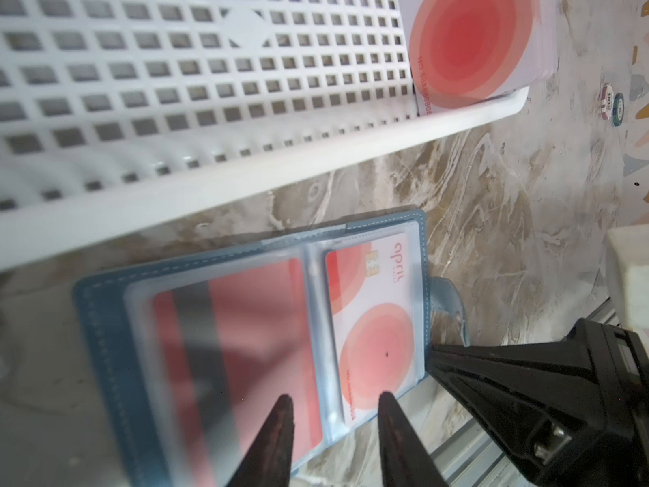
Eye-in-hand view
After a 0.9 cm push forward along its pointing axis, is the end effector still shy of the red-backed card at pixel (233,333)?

Yes.

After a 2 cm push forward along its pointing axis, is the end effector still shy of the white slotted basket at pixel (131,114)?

Yes.

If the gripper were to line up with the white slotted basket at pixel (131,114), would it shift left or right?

My answer: left.

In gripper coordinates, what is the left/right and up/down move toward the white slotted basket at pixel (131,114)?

Move the gripper 6.3 cm left and 8.7 cm up.

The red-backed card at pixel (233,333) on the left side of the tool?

Yes.

